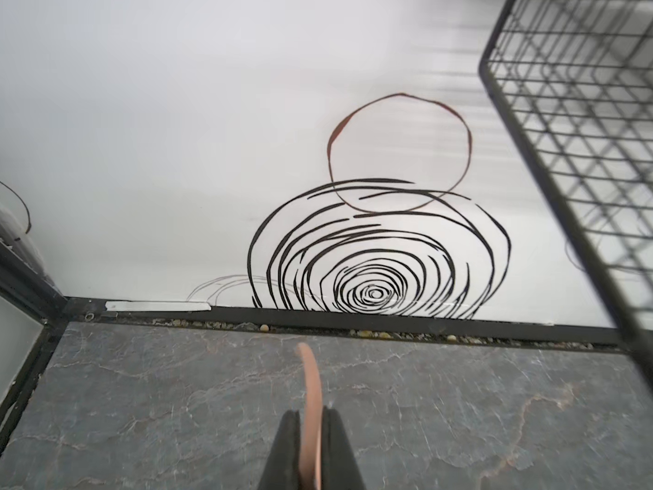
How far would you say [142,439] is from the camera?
30.7cm

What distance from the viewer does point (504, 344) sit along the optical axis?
417 mm

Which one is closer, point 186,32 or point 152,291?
point 186,32

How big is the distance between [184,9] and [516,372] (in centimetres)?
47.0

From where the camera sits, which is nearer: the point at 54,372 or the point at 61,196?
the point at 61,196

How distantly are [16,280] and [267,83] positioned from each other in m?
0.369

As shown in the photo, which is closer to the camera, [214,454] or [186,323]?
[214,454]

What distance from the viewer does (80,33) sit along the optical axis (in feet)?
0.650

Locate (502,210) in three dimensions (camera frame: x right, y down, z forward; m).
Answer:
(0.170, -0.031, 0.310)

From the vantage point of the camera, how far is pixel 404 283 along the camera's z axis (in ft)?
1.310

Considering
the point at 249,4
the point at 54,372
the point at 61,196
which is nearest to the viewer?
the point at 249,4

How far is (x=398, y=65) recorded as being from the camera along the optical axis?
21.1cm

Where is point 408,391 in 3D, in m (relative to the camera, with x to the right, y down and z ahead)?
(0.094, 0.158, 0.362)

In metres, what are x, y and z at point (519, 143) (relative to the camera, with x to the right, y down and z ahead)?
(0.076, -0.038, 0.127)

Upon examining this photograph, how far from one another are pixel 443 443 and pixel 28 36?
48.1cm

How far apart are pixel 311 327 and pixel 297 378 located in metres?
0.068

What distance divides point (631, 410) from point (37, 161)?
67.8 centimetres

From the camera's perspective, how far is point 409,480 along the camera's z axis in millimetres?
312

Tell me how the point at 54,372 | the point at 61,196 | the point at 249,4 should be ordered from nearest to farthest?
the point at 249,4
the point at 61,196
the point at 54,372

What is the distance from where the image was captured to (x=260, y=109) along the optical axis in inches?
9.27

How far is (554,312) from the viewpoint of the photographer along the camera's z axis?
43.6 cm

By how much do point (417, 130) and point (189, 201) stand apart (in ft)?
0.726

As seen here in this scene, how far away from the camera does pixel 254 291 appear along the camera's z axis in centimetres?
40.7
